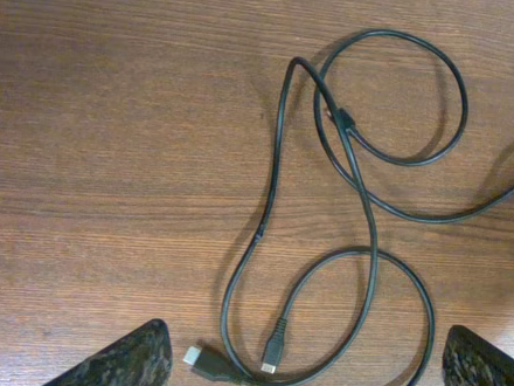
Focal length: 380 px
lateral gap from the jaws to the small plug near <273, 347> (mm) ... left 35
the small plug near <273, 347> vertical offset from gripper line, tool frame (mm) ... down 176
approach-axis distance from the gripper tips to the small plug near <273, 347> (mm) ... 167
